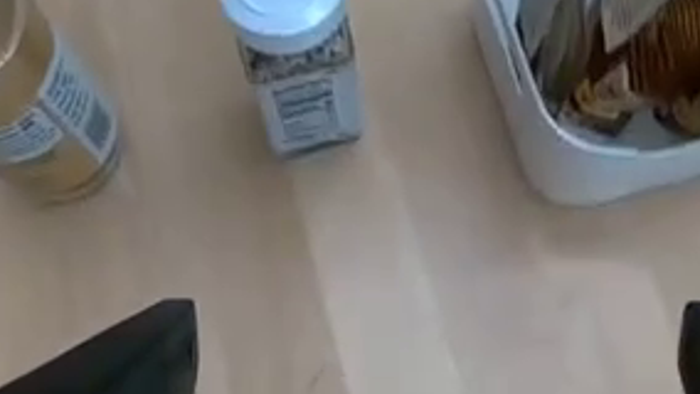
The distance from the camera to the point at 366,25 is 15.4 in.
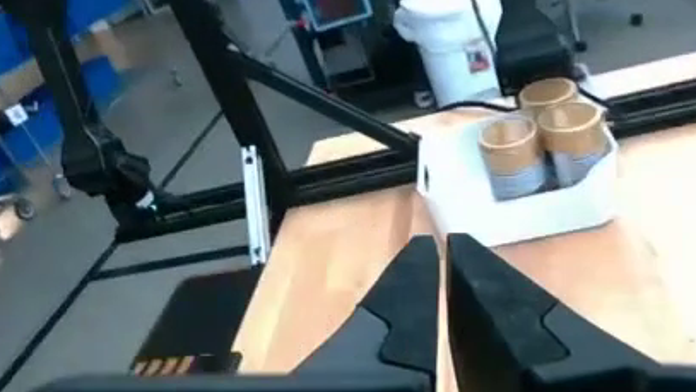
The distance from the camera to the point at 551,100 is 21.5 in.
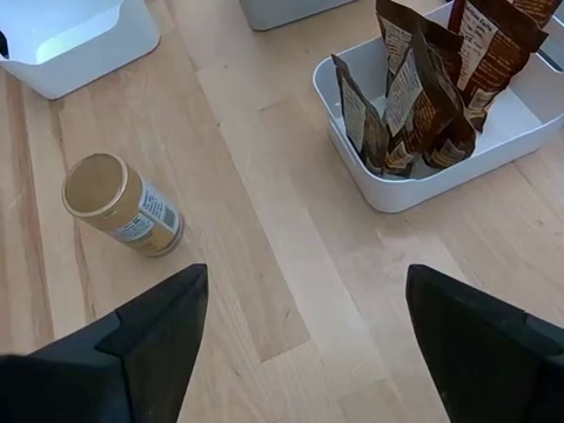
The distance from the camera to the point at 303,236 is 14.3 in.
